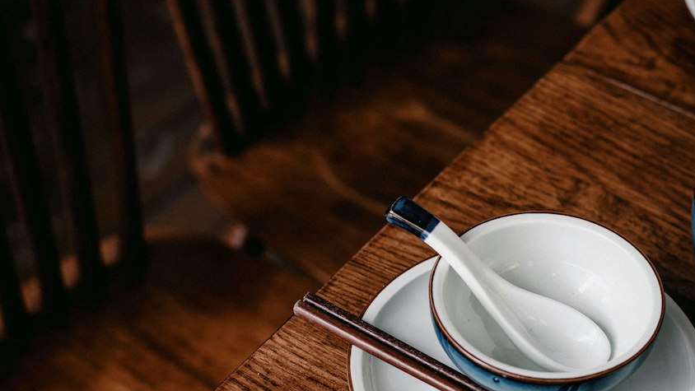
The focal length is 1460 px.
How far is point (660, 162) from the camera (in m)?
0.874
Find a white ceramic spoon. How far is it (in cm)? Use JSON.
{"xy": [512, 302], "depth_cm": 73.7}
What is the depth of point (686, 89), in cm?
93.0
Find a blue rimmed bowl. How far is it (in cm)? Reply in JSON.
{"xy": [562, 277], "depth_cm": 75.6}
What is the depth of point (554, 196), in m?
0.847
